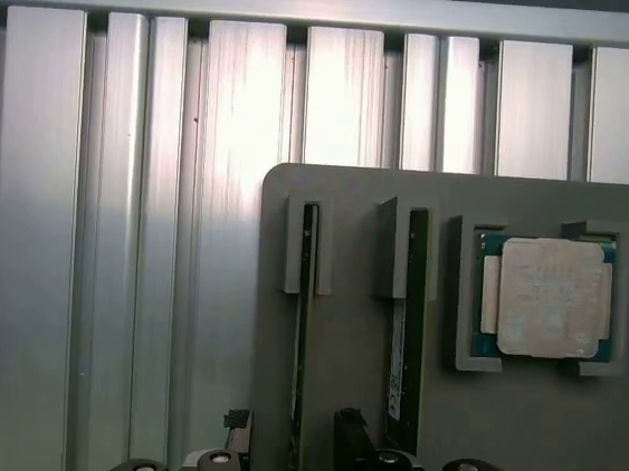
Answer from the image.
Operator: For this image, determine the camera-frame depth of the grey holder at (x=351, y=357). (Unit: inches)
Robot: Approximately 6.7 in
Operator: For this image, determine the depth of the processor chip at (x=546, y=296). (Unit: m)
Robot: Approximately 0.159 m
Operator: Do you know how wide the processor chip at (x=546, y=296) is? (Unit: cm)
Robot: Approximately 4.8 cm
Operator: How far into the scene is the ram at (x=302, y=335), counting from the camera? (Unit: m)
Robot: Approximately 0.156 m
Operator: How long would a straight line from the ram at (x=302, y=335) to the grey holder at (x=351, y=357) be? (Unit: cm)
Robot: Approximately 2.6 cm
